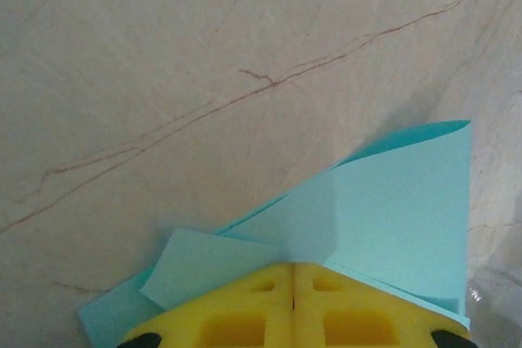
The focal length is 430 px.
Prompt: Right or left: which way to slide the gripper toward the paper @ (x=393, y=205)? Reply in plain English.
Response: To reach the paper @ (x=393, y=205), the hand has to go right.

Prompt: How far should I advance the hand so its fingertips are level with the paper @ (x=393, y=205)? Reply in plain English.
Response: Along where the gripper points, the separation between its tips and the paper @ (x=393, y=205) is 0.7 in.

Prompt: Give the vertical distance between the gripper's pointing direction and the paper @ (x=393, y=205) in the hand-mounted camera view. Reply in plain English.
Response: The up/down offset of the paper @ (x=393, y=205) from the tool axis, in the gripper's own frame, is 0.3 in up.

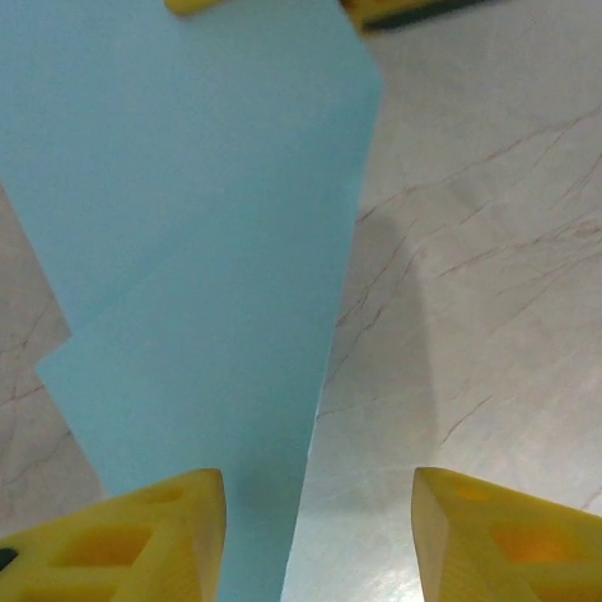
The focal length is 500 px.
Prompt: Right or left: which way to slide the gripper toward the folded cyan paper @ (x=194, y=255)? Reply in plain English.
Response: To reach the folded cyan paper @ (x=194, y=255), the hand has to go left.

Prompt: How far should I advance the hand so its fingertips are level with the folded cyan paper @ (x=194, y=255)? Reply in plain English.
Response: Along where the gripper points, the separation between its tips and the folded cyan paper @ (x=194, y=255) is 2.2 in.

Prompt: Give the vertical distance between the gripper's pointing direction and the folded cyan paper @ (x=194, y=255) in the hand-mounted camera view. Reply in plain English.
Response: The up/down offset of the folded cyan paper @ (x=194, y=255) from the tool axis, in the gripper's own frame, is 1.1 in up.

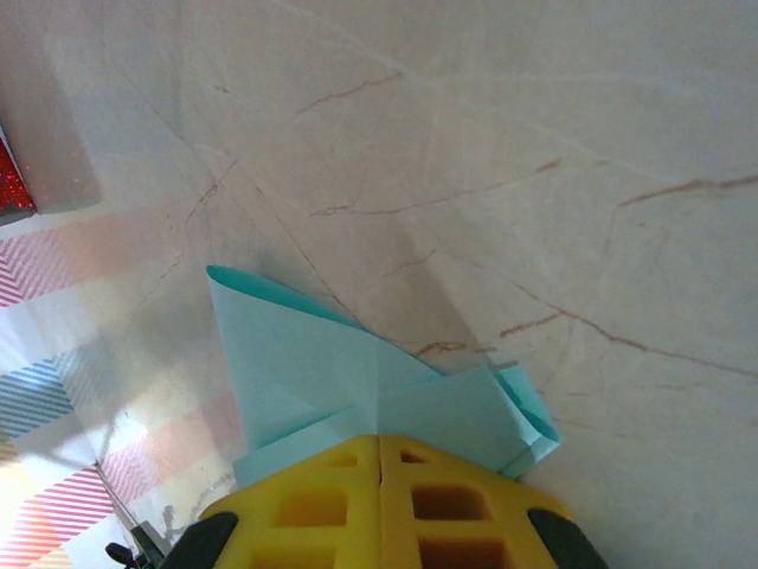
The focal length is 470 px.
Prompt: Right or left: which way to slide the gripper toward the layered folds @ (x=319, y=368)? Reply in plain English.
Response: To reach the layered folds @ (x=319, y=368), the hand has to go left.

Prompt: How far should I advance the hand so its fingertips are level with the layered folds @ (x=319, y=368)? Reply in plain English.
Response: Along where the gripper points, the separation between its tips and the layered folds @ (x=319, y=368) is 0.5 in.

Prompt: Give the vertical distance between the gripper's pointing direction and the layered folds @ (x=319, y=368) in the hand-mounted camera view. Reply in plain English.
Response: The up/down offset of the layered folds @ (x=319, y=368) from the tool axis, in the gripper's own frame, is 0.6 in up.

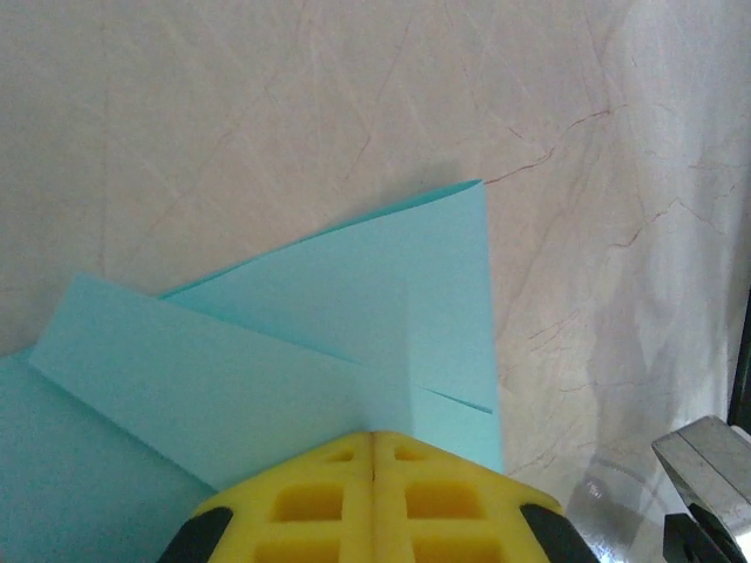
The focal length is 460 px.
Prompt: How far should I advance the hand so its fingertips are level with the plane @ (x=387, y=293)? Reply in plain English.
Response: Along where the gripper points, the separation between its tips and the plane @ (x=387, y=293) is 0.5 in.

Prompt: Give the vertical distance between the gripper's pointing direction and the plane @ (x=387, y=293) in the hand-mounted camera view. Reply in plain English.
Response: The up/down offset of the plane @ (x=387, y=293) from the tool axis, in the gripper's own frame, is 1.2 in up.

